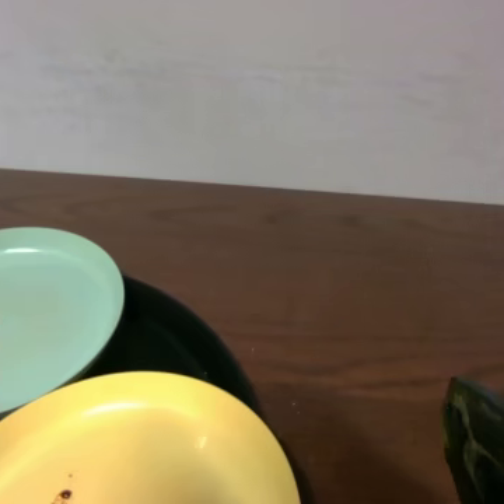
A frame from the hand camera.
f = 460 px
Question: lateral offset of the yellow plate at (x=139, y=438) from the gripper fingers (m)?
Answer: Left by 0.042 m.

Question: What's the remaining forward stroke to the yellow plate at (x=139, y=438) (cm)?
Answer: 11.8 cm.

